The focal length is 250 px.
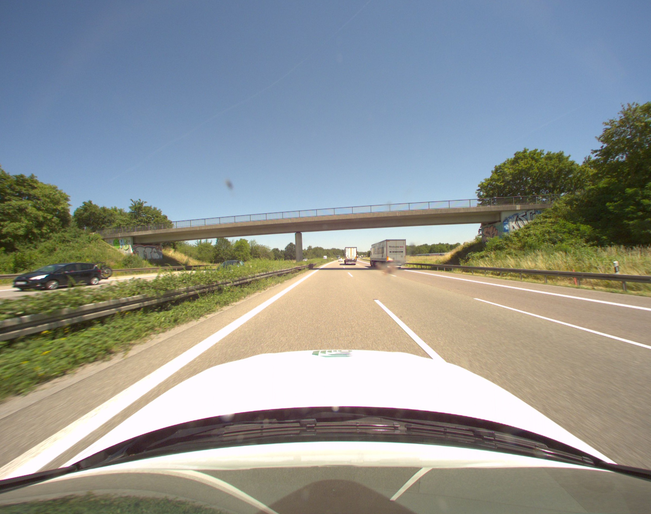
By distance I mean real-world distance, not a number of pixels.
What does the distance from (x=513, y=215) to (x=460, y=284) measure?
2178 cm

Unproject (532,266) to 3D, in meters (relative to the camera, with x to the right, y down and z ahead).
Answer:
(15.55, 0.72, 18.35)

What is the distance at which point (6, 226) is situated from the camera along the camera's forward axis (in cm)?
3234

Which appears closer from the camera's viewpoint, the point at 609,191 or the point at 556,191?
the point at 609,191

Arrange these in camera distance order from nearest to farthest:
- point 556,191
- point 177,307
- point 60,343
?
1. point 60,343
2. point 177,307
3. point 556,191

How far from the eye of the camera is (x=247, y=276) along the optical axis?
12.1 meters

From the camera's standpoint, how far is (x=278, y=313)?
6930 millimetres

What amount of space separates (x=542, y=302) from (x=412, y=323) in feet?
18.9

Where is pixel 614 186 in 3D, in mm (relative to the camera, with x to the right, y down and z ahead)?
(24922, -5997, 20923)

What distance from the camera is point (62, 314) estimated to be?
429 cm

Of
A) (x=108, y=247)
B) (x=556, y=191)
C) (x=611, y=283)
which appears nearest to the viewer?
(x=611, y=283)

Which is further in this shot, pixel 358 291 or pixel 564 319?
pixel 358 291

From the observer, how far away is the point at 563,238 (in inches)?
881

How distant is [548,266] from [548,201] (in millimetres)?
24043

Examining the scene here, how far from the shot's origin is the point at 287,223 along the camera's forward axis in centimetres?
3444

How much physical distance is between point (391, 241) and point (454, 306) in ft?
80.1

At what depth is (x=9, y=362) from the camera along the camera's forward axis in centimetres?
323

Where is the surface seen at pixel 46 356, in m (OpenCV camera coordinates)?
(-3.81, 1.34, 3.43)

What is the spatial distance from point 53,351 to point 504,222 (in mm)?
36199

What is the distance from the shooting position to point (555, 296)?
30.9ft

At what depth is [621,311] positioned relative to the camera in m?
6.67

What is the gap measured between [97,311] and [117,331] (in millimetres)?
745

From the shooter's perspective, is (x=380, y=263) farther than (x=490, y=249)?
Yes
